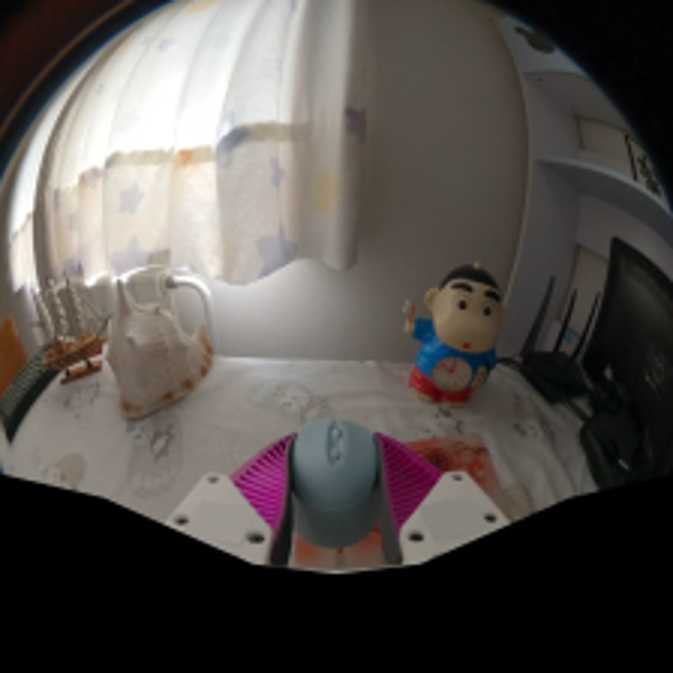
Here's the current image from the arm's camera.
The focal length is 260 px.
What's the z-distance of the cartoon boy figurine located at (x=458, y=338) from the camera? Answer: 32.1 cm
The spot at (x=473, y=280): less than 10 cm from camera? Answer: no
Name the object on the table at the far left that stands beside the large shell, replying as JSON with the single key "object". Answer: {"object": "model sailing ship"}
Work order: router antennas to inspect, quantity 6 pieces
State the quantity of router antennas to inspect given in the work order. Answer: 6 pieces
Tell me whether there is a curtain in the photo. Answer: Yes, there is.
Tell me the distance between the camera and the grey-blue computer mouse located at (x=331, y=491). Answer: 10.7 cm
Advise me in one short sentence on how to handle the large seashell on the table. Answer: Lift it gently with a secure grip around its body, and avoid knocking its edges.
